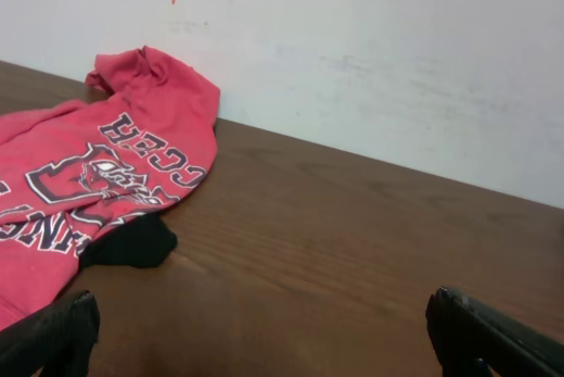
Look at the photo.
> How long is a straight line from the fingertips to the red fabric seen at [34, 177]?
around 30.7 centimeters
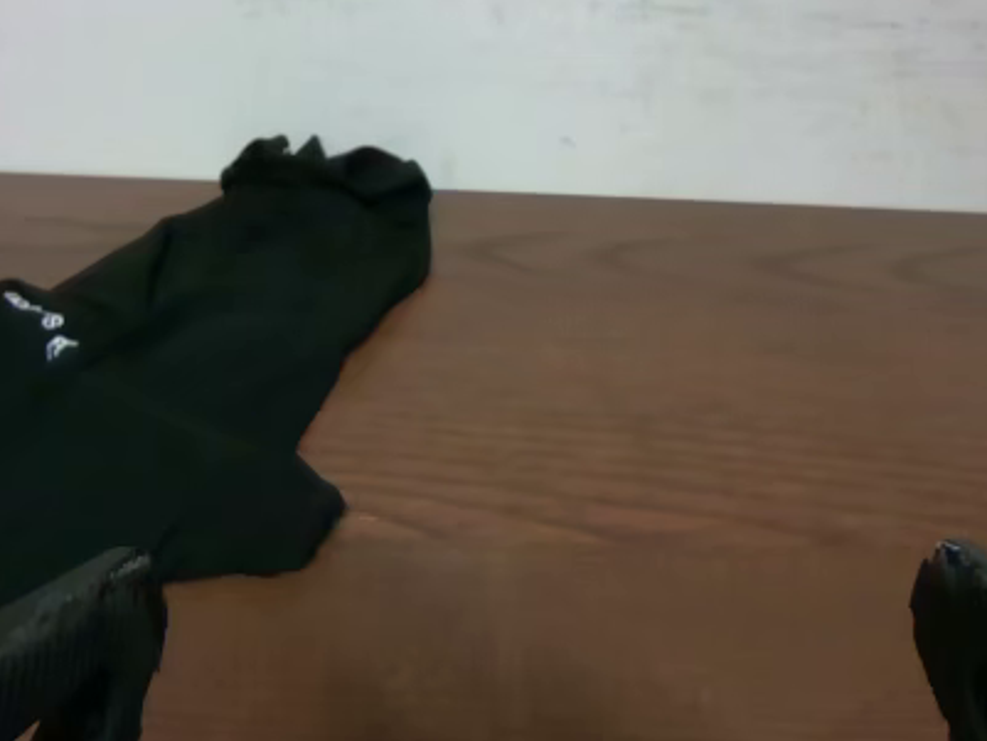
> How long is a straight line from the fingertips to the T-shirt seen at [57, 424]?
around 32.2 centimeters
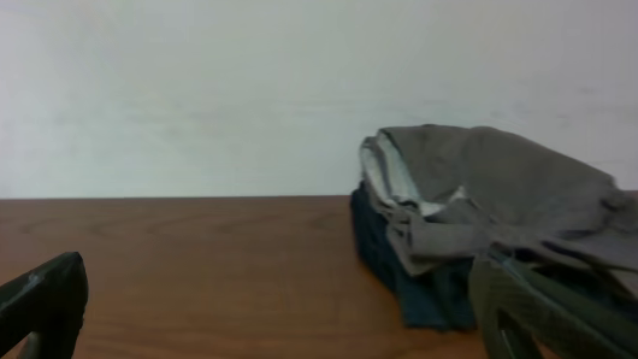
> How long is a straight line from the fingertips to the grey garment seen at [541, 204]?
around 42.5 centimeters
